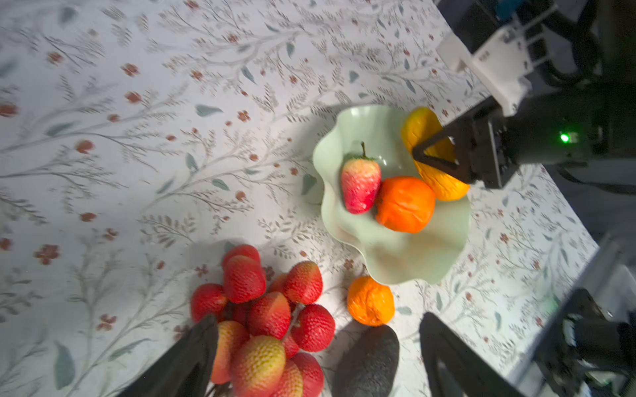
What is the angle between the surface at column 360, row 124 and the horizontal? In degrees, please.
51

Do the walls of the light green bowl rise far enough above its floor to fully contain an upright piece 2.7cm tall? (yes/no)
yes

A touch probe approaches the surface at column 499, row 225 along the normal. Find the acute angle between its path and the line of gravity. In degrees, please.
0

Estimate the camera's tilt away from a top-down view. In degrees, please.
27

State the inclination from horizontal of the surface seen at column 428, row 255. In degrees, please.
61

